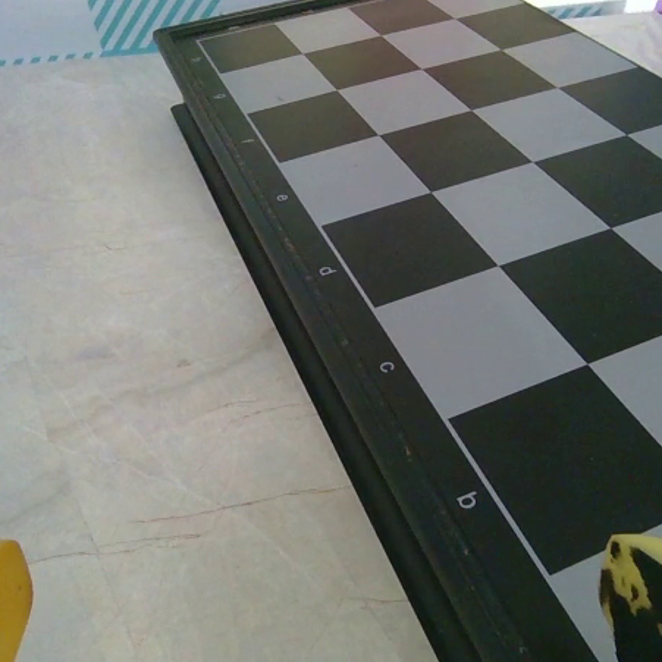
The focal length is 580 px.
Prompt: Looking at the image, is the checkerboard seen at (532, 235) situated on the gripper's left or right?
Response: right

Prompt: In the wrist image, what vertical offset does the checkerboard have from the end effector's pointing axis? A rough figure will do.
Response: up: 3 centimetres

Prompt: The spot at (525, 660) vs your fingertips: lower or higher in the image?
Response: lower

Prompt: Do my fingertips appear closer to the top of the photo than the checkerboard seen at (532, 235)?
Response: no

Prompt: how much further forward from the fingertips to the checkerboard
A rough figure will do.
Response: approximately 11 centimetres

